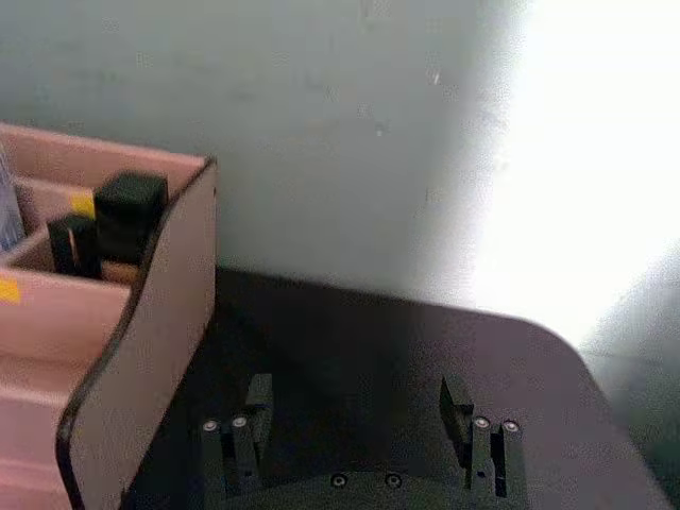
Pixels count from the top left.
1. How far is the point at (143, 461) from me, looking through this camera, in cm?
Around 24.4 centimeters.
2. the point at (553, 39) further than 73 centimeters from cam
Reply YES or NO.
NO.
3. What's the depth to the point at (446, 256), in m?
It's roughly 0.419 meters from the lens.
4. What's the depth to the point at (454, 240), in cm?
About 41.0 centimeters.
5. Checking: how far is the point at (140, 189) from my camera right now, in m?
Somewhere near 0.218 meters.
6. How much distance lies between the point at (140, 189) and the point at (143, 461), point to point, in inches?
6.2 inches or so.
